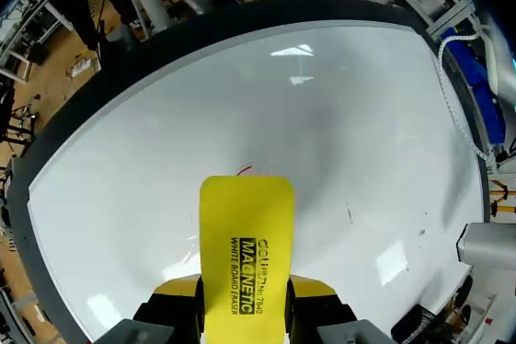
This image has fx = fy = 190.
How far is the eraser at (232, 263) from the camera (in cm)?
9.2
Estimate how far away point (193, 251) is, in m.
0.182
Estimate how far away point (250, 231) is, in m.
0.090
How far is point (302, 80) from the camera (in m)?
0.179
